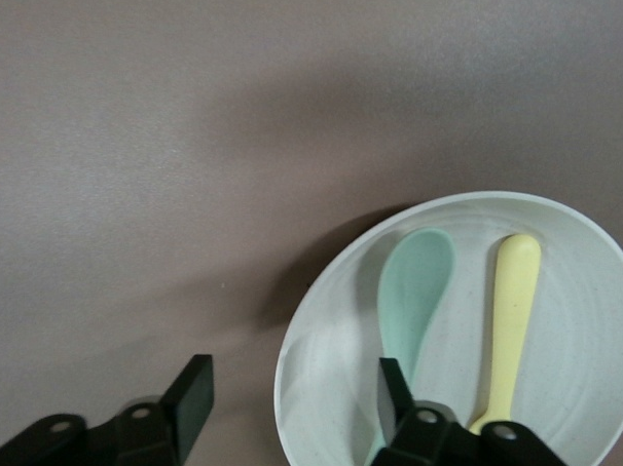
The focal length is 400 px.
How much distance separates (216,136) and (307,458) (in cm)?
17.0

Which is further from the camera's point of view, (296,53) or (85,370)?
(85,370)

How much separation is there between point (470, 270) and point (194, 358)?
5.70 inches

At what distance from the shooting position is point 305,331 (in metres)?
0.20

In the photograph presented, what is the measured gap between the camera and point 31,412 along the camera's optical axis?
0.20 m

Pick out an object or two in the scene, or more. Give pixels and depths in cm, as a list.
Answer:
- plate (594, 326): 21.8 cm
- fork (510, 333): 21.0 cm

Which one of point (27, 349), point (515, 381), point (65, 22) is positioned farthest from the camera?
point (515, 381)

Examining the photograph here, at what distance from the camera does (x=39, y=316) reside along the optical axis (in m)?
0.19

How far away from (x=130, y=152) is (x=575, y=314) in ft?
0.82

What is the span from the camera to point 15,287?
0.616 feet

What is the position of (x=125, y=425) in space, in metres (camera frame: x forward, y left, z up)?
(0.108, 0.050, -0.052)

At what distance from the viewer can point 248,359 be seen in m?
0.21

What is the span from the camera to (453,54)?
0.613 ft

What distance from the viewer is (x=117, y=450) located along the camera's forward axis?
3.75 inches

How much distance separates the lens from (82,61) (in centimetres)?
17.0

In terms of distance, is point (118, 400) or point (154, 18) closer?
point (154, 18)

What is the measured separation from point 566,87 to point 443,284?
0.12 m

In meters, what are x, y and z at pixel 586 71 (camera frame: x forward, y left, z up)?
(0.195, -0.137, 0.081)
